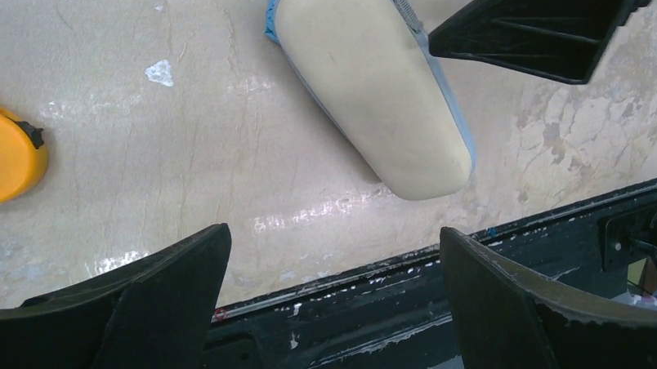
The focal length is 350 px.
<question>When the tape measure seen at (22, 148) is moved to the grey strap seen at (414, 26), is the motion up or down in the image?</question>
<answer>up</answer>
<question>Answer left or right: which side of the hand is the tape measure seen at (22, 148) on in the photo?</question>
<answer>left</answer>
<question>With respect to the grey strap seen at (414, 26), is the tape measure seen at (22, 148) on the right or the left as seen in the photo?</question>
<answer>left</answer>
